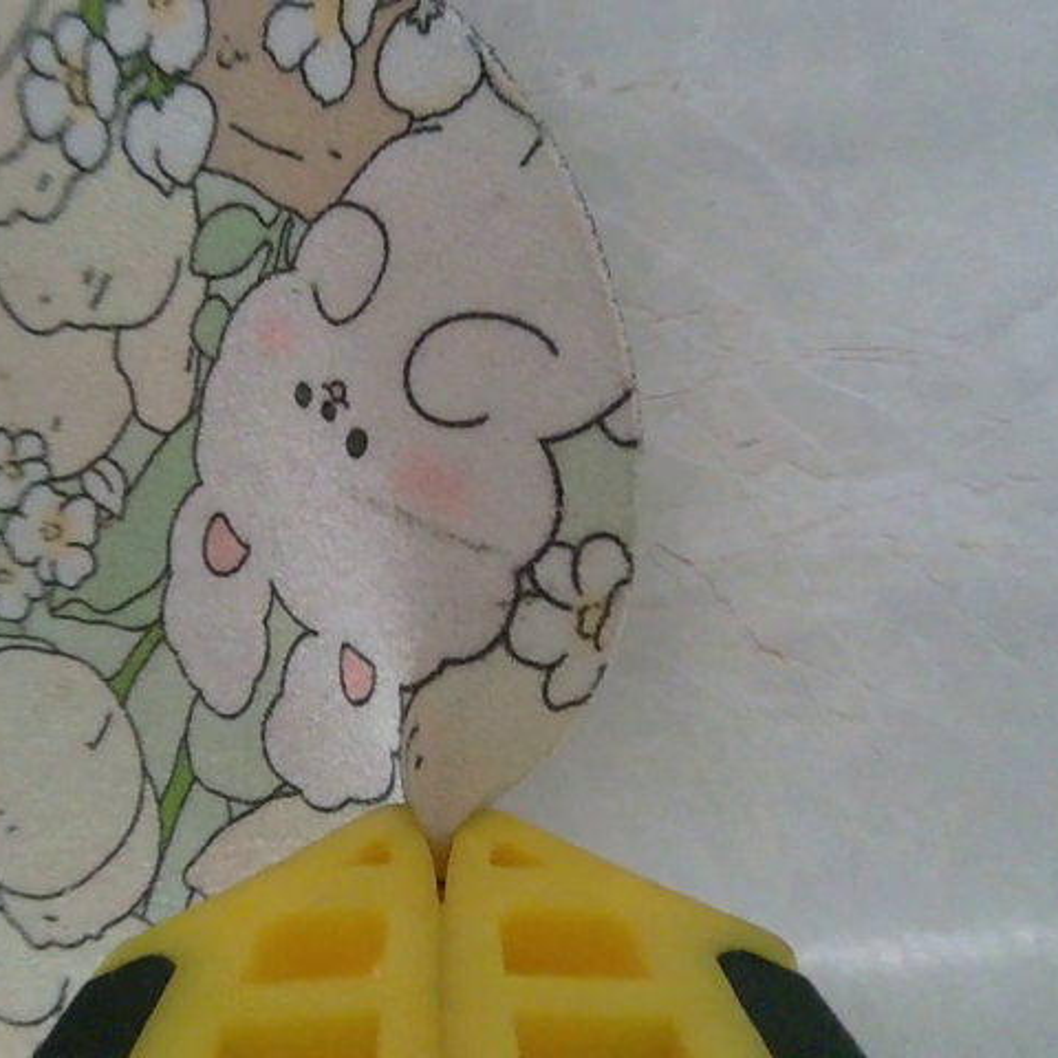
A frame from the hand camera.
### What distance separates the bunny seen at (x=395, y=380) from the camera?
The bunny seen at (x=395, y=380) sits about 9.9 centimetres away.

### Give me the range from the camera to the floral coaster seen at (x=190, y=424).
It's roughly 11.4 centimetres from the lens.

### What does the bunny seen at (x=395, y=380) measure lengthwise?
Roughly 8.1 centimetres at its longest.

